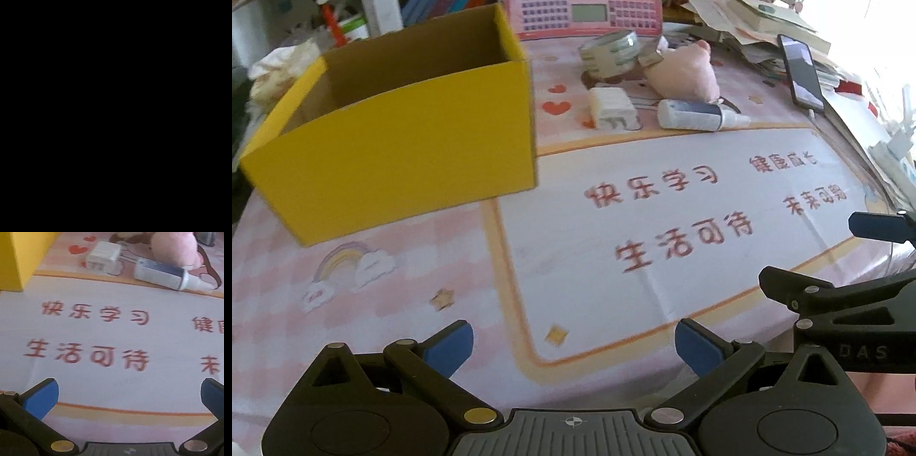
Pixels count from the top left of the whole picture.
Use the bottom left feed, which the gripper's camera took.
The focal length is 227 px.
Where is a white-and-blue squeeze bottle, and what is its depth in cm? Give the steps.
Position in the image: (163, 275)
Edge pixels: (170, 289), (176, 267)
Size in the image = √((176 - 170)² + (289 - 267)²) = 23 px
Real size ≈ 3.4 cm
Distance = focal length · real size / size in the image = 227 · 3.4 / 23 = 33.6 cm
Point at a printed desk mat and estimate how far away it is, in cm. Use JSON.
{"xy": [136, 337], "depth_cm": 26.5}
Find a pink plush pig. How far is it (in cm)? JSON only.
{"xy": [175, 246], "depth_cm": 31.6}
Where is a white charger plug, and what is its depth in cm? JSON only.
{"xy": [103, 257], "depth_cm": 32.4}
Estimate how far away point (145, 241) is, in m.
0.422
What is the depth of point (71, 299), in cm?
29.4
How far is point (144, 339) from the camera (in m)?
0.264
